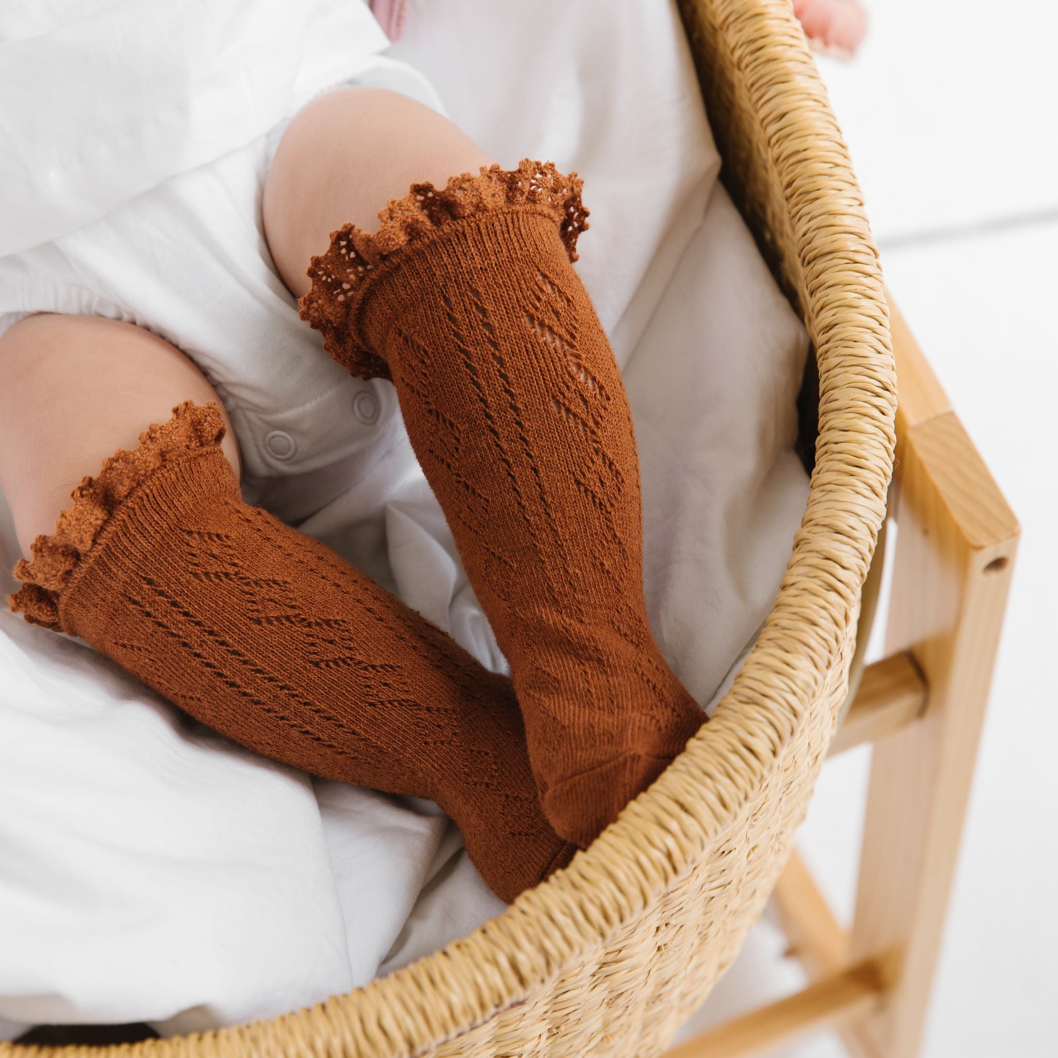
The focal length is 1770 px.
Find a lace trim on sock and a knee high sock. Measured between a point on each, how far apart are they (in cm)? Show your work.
Lace trim on sock: at (423, 226), depth ≈ 47.5 cm
Knee high sock: at (518, 463), depth ≈ 47.2 cm
Offset across the image ≈ 6.9 cm
Depth offset = 47.5 - 47.2 = 0.3 cm
Distance = √(offset across the image² + depth offset²) = √(6.9² + 0.3²) = 6.9 cm
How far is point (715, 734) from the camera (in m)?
0.423
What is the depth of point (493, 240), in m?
0.477
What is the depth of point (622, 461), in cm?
48.0
